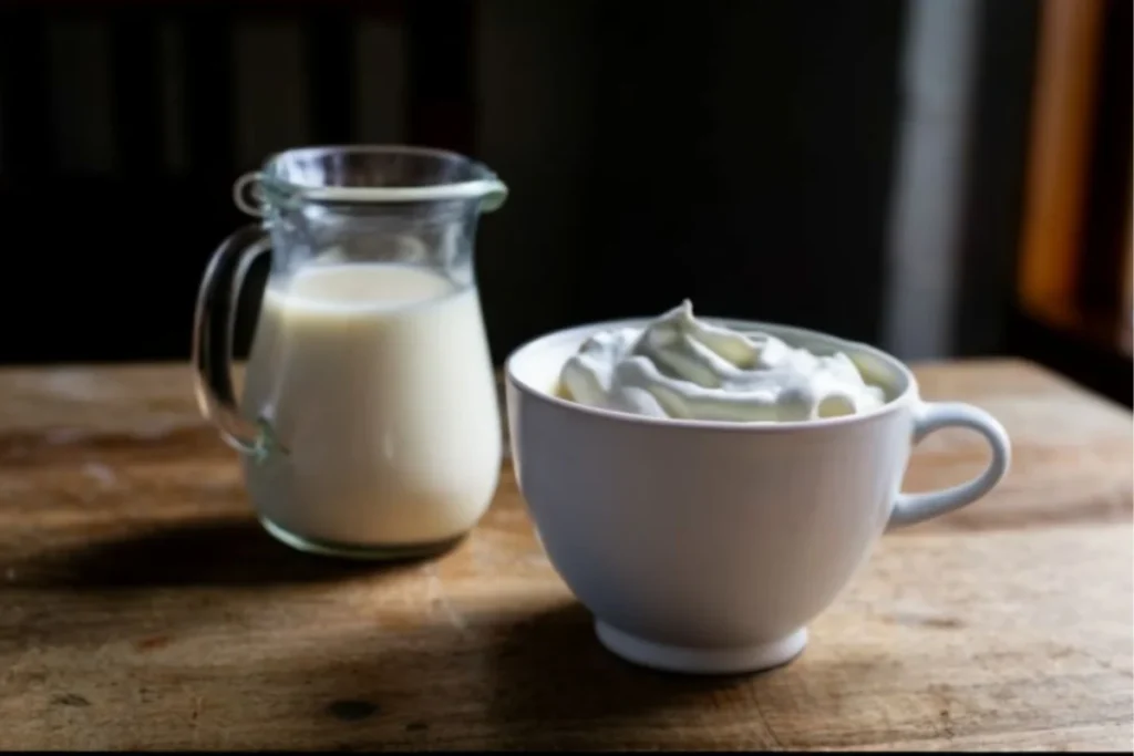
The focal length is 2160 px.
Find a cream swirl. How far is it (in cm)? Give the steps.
Location: (713, 374)
Opposite edges: (566, 363), (882, 390)
Size in the image = sqrt((882 - 566)^2 + (390 - 363)^2) = 317 px
Physical size: about 8.5 cm
Depth = focal length * physical size / size in the image = 2160 * 8.5 / 317 = 57.9 cm
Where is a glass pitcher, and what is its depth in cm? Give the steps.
Location: (360, 350)
Opposite edges: (349, 149), (367, 558)
Size in the image = sqrt((367 - 349)^2 + (558 - 149)^2) = 409 px
Physical size: about 12.3 cm
Depth = focal length * physical size / size in the image = 2160 * 12.3 / 409 = 65.0 cm
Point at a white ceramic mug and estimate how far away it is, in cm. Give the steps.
Location: (721, 506)
Opposite edges: (534, 516), (1000, 478)
Size in the image = sqrt((1000 - 534)^2 + (516 - 478)^2) = 468 px
Physical size: about 12.3 cm
Depth = focal length * physical size / size in the image = 2160 * 12.3 / 468 = 56.8 cm
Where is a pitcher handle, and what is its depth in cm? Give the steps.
Location: (220, 339)
Opposite edges: (227, 443), (234, 232)
Size in the image = sqrt((234 - 227)^2 + (443 - 232)^2) = 211 px
Physical size: about 6.5 cm
Depth = focal length * physical size / size in the image = 2160 * 6.5 / 211 = 66.5 cm
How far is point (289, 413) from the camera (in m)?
0.646
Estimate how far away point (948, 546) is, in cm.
67.5
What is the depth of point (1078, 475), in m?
0.738
